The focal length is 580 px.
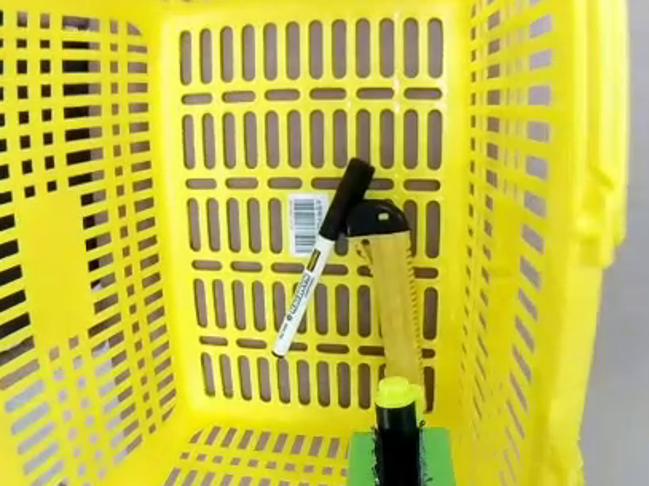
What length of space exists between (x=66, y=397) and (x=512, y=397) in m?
0.22

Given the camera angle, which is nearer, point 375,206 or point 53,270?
point 53,270

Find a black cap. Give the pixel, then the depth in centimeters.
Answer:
(353, 193), 33.0 centimeters

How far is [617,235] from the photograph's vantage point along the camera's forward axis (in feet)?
0.46

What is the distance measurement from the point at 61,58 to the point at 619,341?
36.8cm

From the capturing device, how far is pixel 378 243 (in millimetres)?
329

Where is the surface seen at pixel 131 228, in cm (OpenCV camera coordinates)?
(-11.5, -1.0, 33.3)

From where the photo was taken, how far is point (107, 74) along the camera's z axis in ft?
0.98

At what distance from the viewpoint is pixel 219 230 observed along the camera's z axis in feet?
1.21

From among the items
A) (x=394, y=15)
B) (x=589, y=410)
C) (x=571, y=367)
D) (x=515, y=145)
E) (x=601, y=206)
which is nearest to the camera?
(x=601, y=206)

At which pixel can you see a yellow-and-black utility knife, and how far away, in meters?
(393,287), 0.333 meters

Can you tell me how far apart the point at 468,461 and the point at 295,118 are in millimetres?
224

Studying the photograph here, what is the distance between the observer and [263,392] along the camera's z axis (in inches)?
15.31

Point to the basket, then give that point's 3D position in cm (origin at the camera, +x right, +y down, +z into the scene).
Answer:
(82, 303), at (-13.1, 3.1, 29.3)

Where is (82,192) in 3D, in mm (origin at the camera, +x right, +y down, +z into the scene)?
(-129, -29, 290)

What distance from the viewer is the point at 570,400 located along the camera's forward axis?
0.537ft

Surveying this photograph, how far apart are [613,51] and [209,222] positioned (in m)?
0.28

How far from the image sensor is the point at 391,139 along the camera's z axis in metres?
0.33

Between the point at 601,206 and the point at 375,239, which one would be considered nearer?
the point at 601,206

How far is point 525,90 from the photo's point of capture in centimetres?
19.5

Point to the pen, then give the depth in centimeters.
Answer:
(399, 395), 13.3 centimeters
